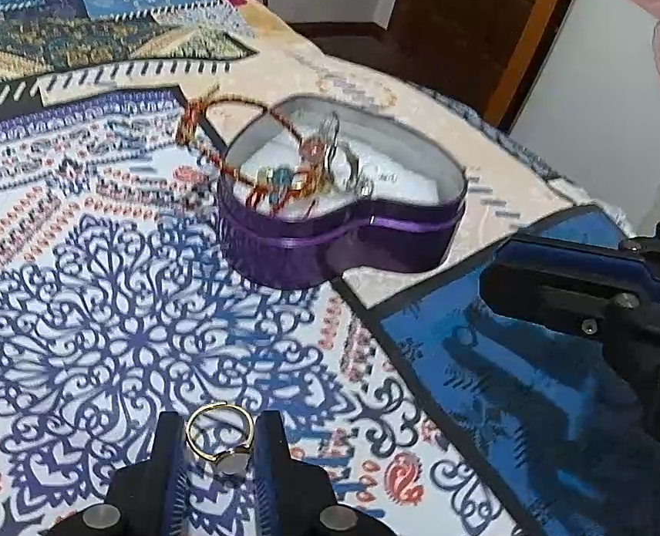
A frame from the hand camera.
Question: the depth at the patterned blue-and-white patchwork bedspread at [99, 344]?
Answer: 5.7 in

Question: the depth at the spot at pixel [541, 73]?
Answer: 42.6 in

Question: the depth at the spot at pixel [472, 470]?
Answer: 5.5 in

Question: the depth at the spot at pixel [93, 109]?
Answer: 9.2 in

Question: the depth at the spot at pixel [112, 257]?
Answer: 6.8 in

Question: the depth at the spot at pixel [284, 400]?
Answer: 5.8 in

